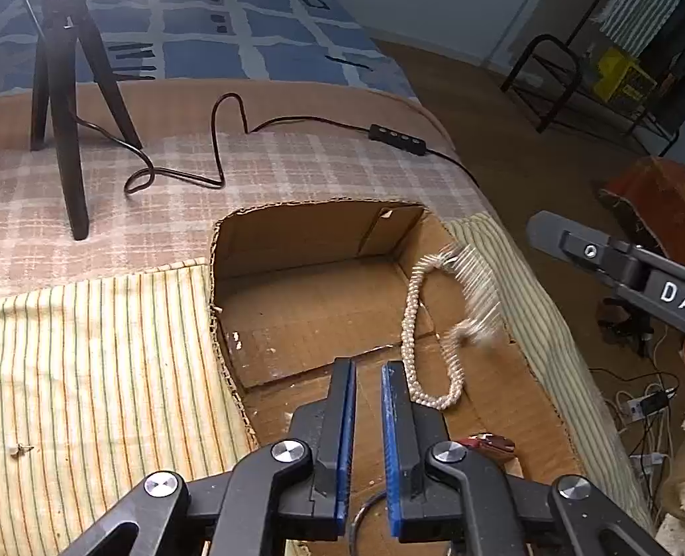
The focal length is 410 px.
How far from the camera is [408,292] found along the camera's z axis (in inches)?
12.40

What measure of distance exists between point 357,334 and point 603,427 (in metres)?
0.258

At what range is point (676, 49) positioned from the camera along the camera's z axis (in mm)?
1274

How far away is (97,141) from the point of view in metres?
0.317

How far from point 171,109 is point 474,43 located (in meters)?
1.833

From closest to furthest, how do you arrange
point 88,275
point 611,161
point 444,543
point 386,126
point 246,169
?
point 444,543, point 88,275, point 246,169, point 386,126, point 611,161

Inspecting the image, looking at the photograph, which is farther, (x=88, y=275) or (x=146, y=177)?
(x=146, y=177)

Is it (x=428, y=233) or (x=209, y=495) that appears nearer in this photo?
(x=209, y=495)

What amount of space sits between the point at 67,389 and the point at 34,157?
0.224 meters

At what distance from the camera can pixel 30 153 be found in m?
0.282

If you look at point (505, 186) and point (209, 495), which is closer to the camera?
point (209, 495)

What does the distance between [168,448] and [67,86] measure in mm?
241

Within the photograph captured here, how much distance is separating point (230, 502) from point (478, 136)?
56.85 inches

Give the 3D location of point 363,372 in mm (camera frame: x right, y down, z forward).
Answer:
(14, 64, 270)

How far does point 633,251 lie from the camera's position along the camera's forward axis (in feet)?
0.349

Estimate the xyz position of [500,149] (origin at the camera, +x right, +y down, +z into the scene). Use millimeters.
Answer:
(552, -453, 1310)

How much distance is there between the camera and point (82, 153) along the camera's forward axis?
0.303 m

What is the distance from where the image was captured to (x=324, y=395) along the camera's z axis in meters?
0.253

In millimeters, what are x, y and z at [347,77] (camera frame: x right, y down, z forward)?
(4, -295, 552)

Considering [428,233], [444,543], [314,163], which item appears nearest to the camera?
[444,543]

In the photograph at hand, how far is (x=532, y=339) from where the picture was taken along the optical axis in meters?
0.340

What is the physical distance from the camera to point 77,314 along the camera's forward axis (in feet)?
0.736

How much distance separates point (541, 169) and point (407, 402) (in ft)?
4.938
